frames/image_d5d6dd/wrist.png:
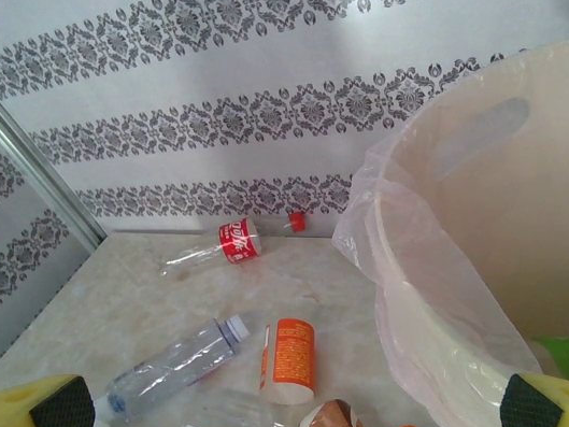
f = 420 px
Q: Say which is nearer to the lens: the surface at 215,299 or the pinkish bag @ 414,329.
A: pinkish bag @ 414,329
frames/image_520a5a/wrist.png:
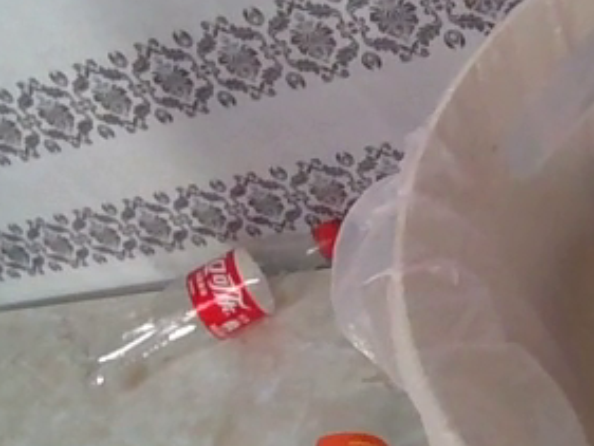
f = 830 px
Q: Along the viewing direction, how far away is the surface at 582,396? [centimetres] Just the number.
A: 28.8
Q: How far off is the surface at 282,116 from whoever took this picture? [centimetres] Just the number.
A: 61.3
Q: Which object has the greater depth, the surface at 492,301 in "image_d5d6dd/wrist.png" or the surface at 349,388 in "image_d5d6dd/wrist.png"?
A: surface at 349,388 in "image_d5d6dd/wrist.png"
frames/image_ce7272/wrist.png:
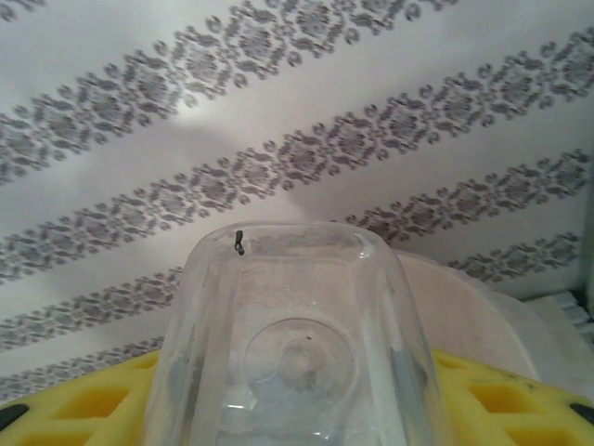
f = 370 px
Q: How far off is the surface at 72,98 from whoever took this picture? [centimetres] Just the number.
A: 38.7
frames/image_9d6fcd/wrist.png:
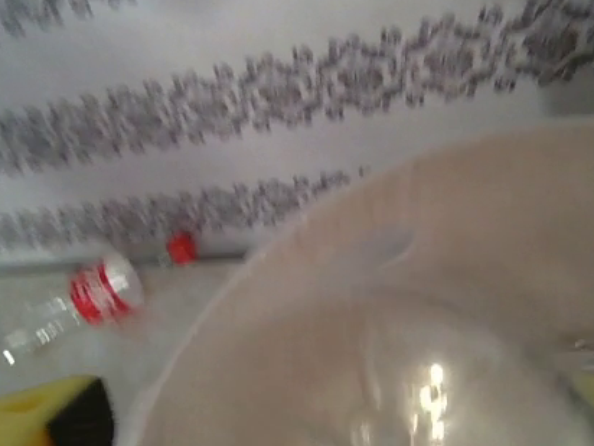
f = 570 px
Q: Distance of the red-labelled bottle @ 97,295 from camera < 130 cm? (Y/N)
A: Y.
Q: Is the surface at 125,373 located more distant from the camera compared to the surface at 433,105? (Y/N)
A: Y.
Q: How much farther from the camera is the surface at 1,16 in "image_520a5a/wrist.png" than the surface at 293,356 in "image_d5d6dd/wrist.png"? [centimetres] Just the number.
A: 17.4
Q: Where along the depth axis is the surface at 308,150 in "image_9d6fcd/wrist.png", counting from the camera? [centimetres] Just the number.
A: 44.6
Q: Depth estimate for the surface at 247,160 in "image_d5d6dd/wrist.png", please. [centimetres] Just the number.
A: 62.8
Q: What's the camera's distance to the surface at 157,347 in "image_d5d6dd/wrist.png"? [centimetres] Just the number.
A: 59.5
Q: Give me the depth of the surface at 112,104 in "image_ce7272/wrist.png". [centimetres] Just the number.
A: 39.1
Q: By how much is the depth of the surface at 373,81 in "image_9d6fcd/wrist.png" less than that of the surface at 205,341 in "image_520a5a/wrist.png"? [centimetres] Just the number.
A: 35.4
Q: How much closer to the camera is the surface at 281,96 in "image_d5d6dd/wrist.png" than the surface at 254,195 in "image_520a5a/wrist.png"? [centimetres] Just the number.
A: 15.4
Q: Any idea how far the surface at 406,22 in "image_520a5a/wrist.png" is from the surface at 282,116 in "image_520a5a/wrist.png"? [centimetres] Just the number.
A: 13.2
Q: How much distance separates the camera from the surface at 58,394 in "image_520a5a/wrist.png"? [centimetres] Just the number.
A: 78.0
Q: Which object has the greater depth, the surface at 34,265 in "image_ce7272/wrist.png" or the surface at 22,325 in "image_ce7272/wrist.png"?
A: surface at 22,325 in "image_ce7272/wrist.png"
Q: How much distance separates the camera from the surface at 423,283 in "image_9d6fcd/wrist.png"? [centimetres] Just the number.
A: 24.9
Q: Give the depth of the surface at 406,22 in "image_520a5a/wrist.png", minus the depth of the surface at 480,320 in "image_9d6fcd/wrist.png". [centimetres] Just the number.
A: 24.8
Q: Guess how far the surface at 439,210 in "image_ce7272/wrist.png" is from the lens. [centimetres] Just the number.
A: 47.6
